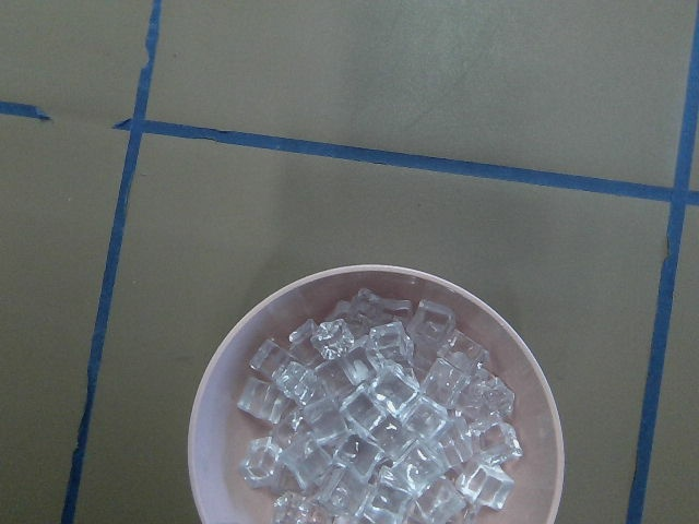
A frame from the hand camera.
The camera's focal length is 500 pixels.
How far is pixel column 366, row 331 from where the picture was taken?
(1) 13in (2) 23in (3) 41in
1
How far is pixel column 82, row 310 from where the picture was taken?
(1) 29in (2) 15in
2
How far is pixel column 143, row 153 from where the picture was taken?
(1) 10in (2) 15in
2
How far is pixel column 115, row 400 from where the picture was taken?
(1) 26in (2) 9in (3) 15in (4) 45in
3
